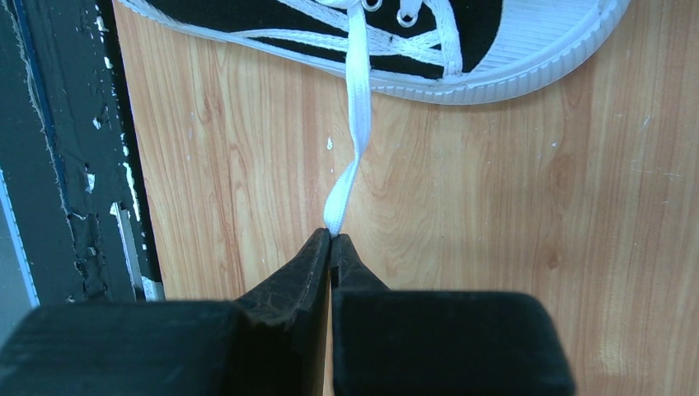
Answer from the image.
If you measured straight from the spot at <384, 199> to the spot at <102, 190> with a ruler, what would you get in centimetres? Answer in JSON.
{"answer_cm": 20.7}

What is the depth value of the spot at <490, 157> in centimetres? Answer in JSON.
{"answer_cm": 18.9}

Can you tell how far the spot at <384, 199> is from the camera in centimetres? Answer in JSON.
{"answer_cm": 20.8}

